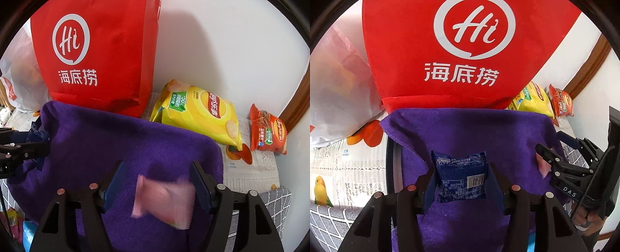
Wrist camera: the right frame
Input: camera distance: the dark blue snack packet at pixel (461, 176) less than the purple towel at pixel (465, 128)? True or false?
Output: True
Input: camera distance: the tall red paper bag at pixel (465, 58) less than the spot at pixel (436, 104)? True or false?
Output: True
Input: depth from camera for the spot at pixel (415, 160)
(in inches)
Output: About 5.8 inches
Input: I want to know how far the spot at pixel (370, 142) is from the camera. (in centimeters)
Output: About 15.1 centimeters
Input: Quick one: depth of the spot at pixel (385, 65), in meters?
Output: About 0.095 meters
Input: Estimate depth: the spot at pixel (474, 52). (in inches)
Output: About 4.3 inches
